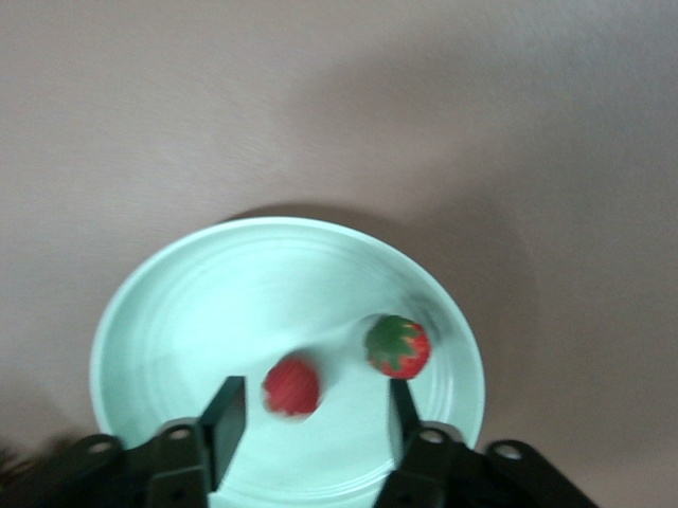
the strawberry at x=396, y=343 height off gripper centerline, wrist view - Up 2 cm
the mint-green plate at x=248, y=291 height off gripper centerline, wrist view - Up 4 cm
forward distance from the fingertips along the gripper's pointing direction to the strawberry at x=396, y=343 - 3 cm
